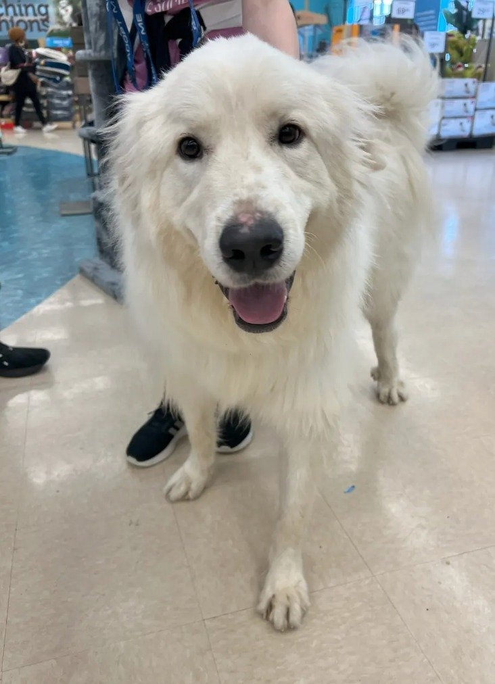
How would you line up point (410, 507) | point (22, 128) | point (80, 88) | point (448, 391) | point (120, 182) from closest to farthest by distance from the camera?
point (120, 182) < point (410, 507) < point (448, 391) < point (80, 88) < point (22, 128)

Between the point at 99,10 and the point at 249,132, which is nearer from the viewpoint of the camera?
the point at 249,132

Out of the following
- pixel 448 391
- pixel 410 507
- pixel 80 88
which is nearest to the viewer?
pixel 410 507

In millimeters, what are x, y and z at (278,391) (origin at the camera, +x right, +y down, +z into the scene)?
(75, 119, 1227)

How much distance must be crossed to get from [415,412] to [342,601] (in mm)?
896

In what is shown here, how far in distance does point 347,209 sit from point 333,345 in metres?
0.32

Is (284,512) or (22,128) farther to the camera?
(22,128)

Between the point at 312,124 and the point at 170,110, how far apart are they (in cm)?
29

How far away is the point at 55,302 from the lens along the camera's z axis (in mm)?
2938

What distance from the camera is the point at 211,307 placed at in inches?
44.8

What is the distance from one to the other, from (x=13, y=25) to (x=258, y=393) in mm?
17174

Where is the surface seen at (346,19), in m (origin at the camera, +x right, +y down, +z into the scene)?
(1.36, -4.44, 7.05)

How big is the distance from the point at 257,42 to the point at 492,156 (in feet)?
25.0

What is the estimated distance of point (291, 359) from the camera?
1190mm

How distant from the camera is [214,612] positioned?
1.26 meters

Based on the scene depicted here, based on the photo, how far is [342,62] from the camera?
1.48 m

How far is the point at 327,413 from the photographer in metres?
1.24

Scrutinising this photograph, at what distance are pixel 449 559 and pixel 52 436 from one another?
4.49 ft

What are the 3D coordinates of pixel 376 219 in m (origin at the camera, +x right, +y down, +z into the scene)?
(0.38, -0.36, 1.48)

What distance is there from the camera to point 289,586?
127 centimetres

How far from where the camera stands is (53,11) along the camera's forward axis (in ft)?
47.5

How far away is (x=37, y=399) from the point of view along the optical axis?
6.82ft

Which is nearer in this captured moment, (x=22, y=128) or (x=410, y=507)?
(x=410, y=507)
